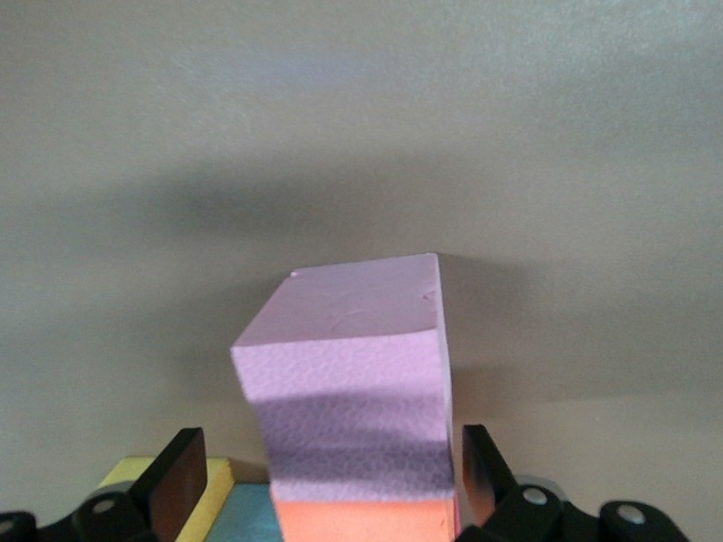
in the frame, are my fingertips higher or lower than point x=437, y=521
higher
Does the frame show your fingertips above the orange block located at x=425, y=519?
yes
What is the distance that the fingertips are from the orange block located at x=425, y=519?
1.7 in
